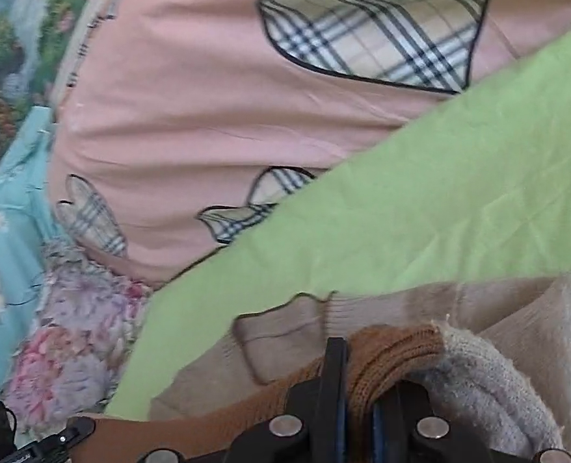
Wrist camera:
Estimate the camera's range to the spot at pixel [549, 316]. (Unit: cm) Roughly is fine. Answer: 17cm
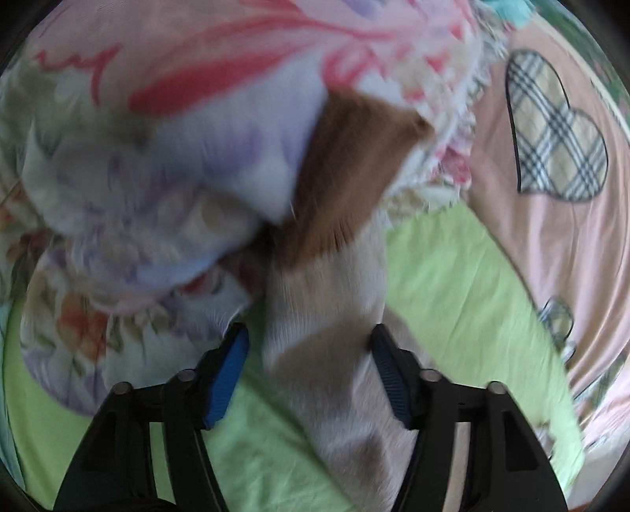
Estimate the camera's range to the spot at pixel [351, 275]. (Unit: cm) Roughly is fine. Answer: 12cm
